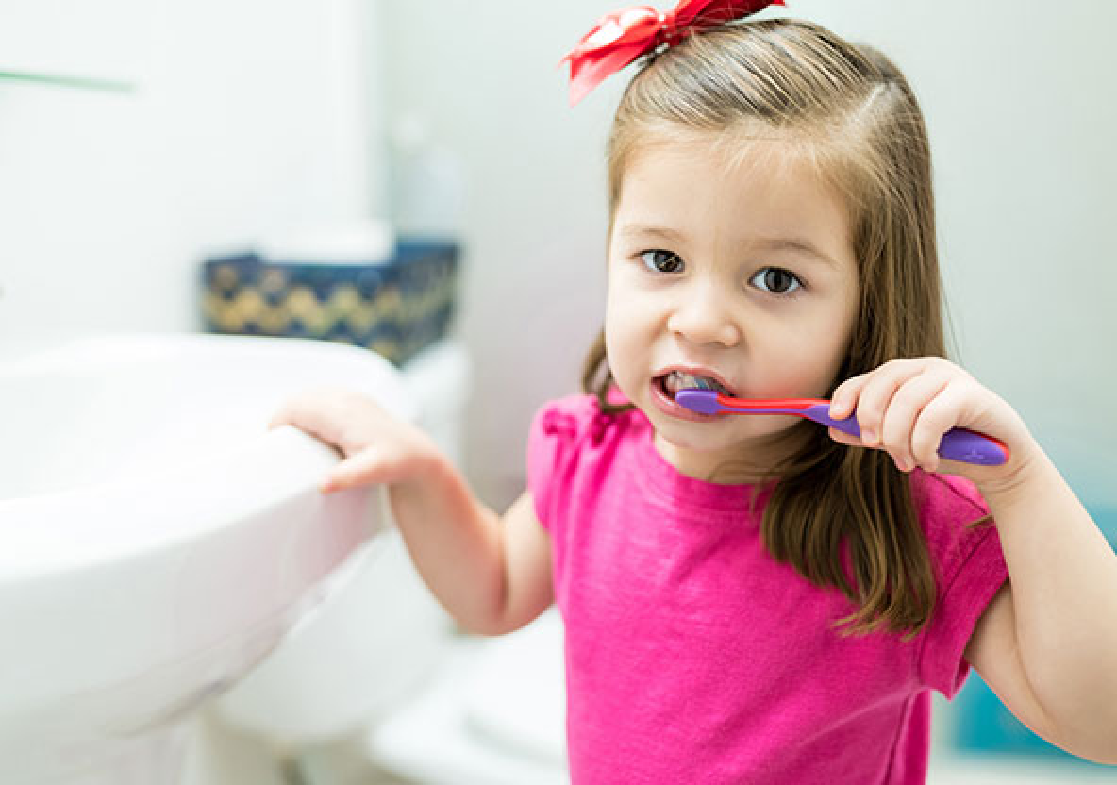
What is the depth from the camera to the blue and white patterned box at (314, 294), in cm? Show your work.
Edges: (200, 301), (456, 301)
Physical size across the line of sight: about 25.7 cm
Apparent size = 456 - 200 = 256 px
Focal length: about 960 px
Depth = focal length * physical size / apparent size = 960 * 25.7 / 256 = 96.4 cm
